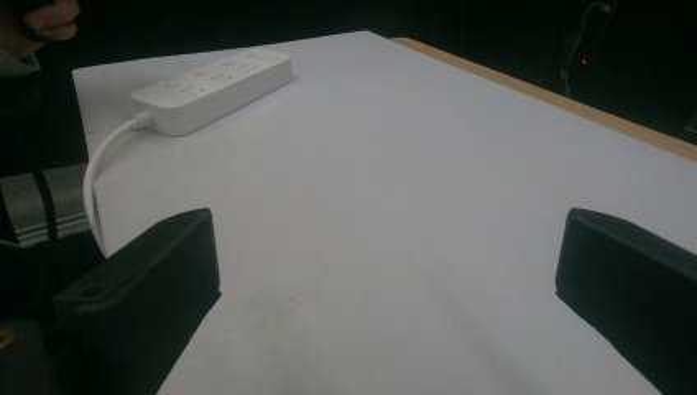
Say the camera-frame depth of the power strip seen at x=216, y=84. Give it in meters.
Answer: 0.39 meters
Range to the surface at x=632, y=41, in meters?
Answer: 1.58 meters
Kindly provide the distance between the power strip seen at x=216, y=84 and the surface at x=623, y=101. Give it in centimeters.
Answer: 191 centimeters
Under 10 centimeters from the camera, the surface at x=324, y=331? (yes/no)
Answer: No
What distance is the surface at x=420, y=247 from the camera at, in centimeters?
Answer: 25 centimeters
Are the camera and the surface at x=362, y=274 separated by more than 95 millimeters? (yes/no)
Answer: Yes
